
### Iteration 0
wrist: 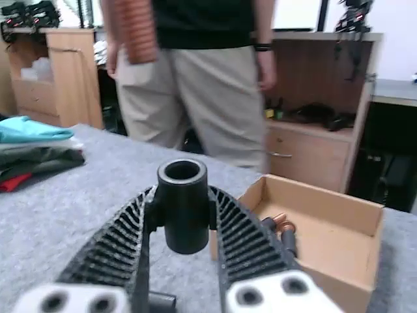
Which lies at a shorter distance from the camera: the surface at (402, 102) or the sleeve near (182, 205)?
the sleeve near (182, 205)
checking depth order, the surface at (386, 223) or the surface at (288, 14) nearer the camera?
the surface at (386, 223)
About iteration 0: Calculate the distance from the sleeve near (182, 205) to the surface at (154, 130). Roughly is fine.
0.74 meters

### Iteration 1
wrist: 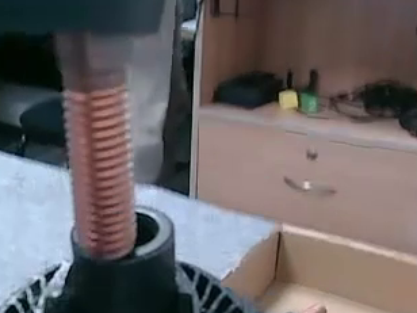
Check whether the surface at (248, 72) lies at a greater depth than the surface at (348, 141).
yes
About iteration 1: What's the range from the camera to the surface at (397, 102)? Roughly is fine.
1.03 meters
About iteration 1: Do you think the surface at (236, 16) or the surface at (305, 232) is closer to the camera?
the surface at (305, 232)
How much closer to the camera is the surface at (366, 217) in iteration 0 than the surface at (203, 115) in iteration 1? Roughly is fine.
0.71 meters
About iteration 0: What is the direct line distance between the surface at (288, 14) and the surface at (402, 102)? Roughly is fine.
0.61 meters
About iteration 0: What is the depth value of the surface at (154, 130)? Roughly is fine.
0.84 meters
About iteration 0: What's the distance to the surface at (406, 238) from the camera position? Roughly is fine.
0.34 meters
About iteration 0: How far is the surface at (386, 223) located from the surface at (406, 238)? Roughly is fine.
0.03 meters
